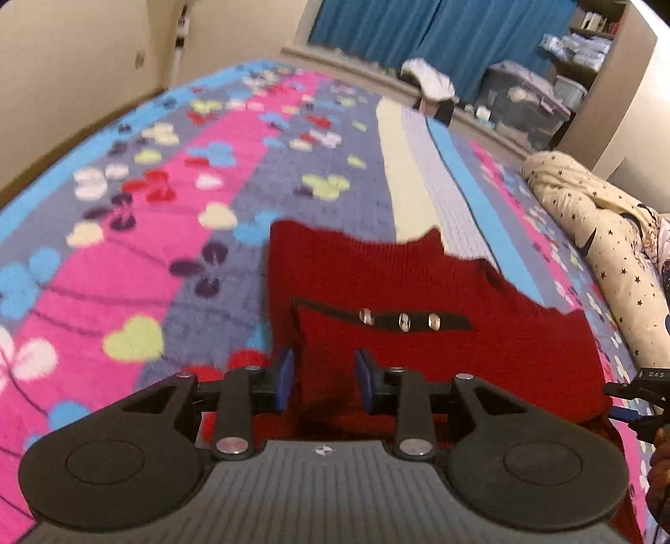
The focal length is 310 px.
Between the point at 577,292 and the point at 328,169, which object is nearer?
the point at 328,169

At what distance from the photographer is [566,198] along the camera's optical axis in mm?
853

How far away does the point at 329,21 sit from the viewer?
1.69m

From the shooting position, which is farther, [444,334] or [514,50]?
[514,50]

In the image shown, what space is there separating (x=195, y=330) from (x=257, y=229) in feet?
0.44

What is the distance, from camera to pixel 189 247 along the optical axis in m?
0.26

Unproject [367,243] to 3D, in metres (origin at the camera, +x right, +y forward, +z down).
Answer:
(0.043, 0.316, -0.036)

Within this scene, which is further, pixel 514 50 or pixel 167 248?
pixel 514 50

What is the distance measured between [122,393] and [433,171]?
2.261 feet

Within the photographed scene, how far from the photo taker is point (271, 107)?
59.5cm

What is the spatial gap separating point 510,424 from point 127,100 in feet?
6.37

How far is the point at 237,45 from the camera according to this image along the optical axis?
4.426 feet

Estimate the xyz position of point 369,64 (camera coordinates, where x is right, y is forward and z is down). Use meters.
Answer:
(0.317, 1.867, -1.565)

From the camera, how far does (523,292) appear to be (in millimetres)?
424

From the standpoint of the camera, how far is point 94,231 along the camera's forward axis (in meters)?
0.23

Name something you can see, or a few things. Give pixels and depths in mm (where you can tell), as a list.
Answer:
- red sweater [418, 309]
- black band [389, 320]
- bed [176, 234]: 265 mm

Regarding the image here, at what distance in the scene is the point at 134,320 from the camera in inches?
7.62

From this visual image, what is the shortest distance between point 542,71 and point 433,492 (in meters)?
3.01
